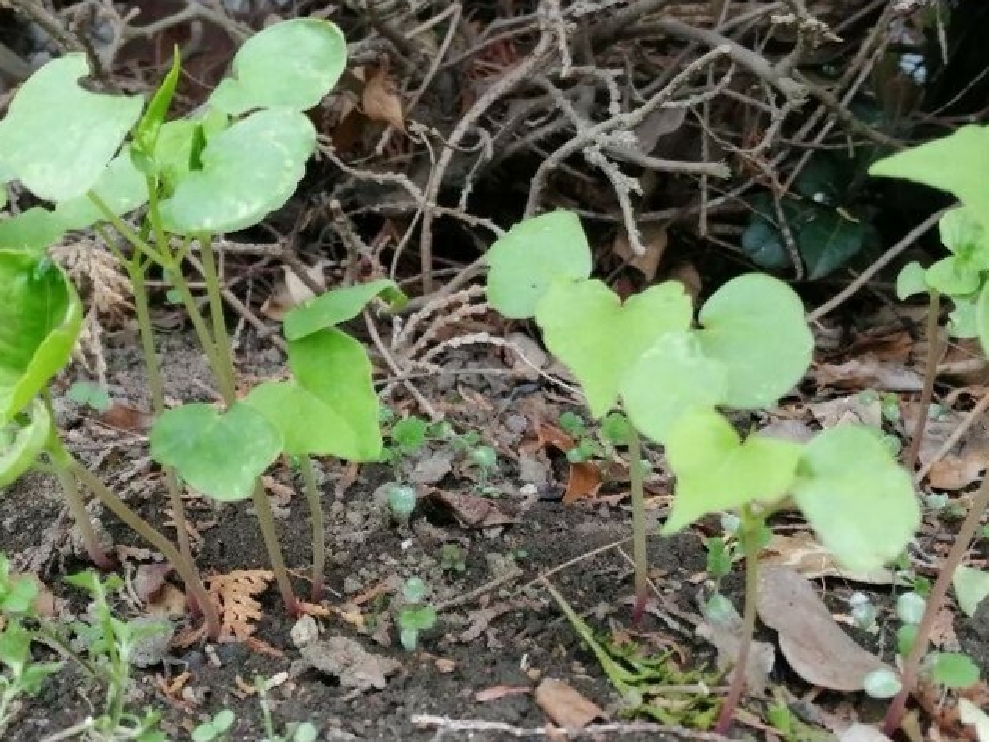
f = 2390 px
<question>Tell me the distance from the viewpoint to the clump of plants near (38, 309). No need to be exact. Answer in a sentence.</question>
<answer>From where the picture was taken, the clump of plants near (38, 309) is about 47 centimeters away.</answer>
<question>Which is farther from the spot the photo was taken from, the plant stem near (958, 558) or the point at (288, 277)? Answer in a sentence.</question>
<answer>Seen from the camera, of the plant stem near (958, 558) and the point at (288, 277) the further one is the point at (288, 277).</answer>
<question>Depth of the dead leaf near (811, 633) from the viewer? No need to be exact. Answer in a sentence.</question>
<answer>The dead leaf near (811, 633) sits 51 centimeters from the camera.</answer>
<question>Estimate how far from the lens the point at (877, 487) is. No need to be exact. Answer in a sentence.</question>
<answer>The point at (877, 487) is at a depth of 43 centimeters.</answer>
